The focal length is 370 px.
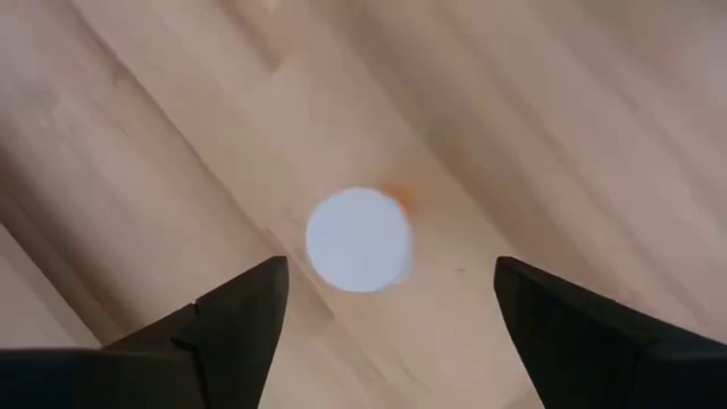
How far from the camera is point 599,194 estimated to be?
19.7cm

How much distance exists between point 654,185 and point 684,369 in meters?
0.180

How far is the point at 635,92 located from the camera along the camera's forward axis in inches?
7.37

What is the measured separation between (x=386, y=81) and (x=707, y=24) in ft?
0.514

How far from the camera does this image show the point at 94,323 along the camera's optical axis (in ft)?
0.867

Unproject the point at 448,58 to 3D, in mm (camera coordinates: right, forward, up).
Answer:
(48, 202, 82)

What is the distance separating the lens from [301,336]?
241 millimetres

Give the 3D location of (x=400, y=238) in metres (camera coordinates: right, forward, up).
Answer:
(0.016, 0.148, -0.012)

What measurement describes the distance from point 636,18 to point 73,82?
0.339 m

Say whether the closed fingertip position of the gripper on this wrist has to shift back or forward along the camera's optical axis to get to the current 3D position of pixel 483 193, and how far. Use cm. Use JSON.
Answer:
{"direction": "forward", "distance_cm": 9.9}

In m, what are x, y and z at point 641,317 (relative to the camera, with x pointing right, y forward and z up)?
(0.053, 0.069, -0.020)

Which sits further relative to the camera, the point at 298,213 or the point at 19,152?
the point at 19,152

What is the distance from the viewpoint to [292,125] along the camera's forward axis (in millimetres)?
224

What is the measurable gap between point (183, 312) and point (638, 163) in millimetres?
220

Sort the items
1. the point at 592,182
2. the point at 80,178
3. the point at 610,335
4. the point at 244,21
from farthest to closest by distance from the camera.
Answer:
the point at 80,178 > the point at 244,21 > the point at 592,182 > the point at 610,335

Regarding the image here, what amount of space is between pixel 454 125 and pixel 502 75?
3.6 cm

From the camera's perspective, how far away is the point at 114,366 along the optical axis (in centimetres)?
4.1

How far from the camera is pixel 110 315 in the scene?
0.269 m

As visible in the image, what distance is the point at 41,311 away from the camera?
0.731 feet

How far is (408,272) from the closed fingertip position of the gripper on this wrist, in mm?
116

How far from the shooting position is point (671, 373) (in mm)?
54

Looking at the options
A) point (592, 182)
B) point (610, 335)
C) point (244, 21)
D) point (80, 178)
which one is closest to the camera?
point (610, 335)

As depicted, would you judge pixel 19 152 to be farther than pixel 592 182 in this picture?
Yes

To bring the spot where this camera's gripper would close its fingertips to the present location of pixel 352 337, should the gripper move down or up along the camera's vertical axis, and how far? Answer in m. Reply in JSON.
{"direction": "down", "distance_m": 0.063}

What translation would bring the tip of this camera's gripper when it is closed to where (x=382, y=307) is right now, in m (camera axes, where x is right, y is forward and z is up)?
(0.003, 0.119, -0.042)

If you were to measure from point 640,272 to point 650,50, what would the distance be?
114mm

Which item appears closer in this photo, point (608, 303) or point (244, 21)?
point (608, 303)
